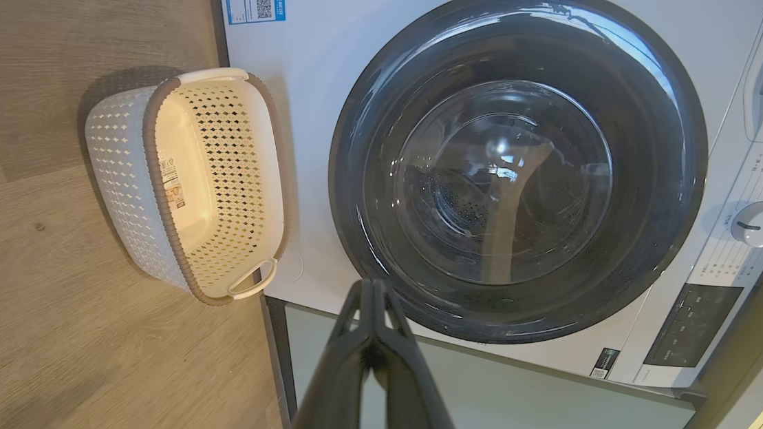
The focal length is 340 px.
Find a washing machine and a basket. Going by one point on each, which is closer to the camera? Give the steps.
Washing machine: at (545, 152), depth ≈ 49.1 cm
Basket: at (179, 133), depth ≈ 55.1 cm
Compare the depths: 49.1 < 55.1
Closer: washing machine
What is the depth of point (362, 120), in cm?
49.7
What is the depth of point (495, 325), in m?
0.558
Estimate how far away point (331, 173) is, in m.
0.534
